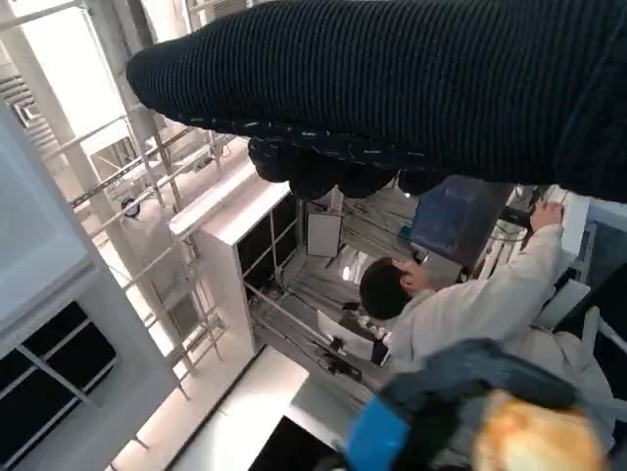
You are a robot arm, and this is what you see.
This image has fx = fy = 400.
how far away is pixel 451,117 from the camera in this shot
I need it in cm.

7.4 centimeters

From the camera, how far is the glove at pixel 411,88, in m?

0.074 meters

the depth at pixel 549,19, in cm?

6.3 centimeters

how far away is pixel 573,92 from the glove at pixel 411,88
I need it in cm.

2.6 centimeters

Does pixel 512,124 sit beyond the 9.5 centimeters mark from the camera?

No

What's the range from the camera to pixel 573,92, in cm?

6.2 centimeters

